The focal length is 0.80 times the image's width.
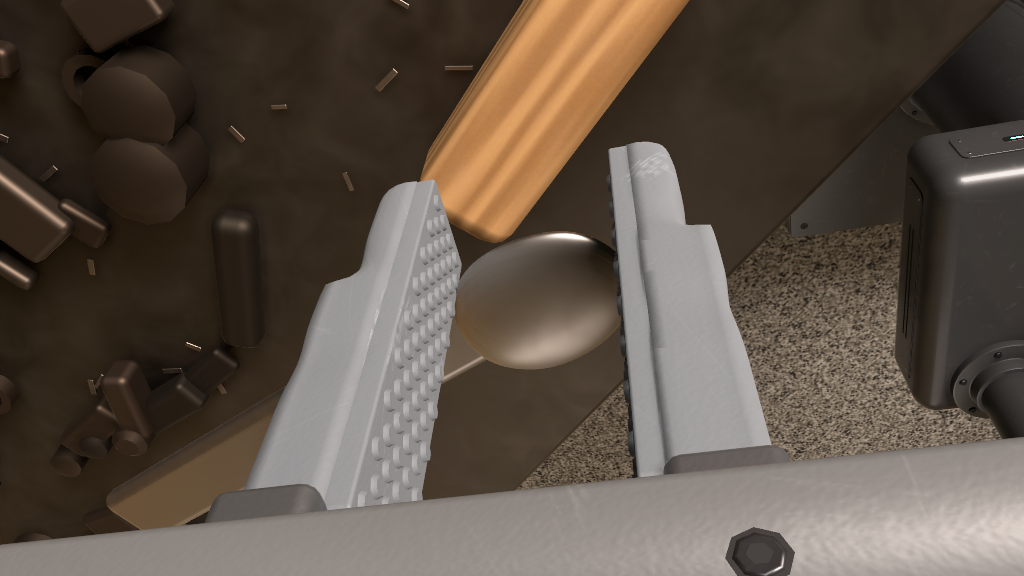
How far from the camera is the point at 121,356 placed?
74.4cm

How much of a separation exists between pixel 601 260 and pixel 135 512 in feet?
0.454

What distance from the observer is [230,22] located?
55.7 centimetres

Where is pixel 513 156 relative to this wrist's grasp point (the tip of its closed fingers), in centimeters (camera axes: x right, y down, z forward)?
(-0.3, -6.8, 36.7)

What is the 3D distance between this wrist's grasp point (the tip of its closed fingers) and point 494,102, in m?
0.362

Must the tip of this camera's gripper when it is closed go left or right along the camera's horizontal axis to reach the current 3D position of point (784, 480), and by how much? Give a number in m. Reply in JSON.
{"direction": "right", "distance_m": 0.018}

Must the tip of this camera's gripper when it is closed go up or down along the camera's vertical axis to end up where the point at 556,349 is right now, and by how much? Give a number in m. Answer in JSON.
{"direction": "down", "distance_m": 0.026}

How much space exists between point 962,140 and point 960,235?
0.079 metres

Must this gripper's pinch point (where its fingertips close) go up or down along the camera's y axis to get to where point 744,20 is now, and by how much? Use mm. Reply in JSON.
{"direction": "up", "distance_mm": 159}

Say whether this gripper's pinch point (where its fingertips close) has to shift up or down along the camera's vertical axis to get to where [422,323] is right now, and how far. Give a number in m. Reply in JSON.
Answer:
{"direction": "down", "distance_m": 0.020}

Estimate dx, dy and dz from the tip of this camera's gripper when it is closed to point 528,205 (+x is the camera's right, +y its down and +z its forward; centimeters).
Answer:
(0.7, -4.0, 39.3)

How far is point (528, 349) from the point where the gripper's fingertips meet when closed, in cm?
2.7

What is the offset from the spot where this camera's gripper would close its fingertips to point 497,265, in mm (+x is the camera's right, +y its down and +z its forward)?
(-6, 11, -6)

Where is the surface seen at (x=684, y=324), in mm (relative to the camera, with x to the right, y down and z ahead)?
(21, 4, 102)

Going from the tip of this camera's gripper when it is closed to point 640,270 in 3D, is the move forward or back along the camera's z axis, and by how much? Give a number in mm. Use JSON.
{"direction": "back", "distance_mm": 40}

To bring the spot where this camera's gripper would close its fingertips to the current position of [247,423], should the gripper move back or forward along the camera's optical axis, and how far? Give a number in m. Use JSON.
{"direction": "forward", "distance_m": 0.031}

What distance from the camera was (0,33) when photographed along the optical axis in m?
0.571

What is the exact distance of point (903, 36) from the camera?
53.7 centimetres

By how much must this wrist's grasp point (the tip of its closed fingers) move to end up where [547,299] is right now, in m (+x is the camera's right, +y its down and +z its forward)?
(0.003, 0.017, -0.005)
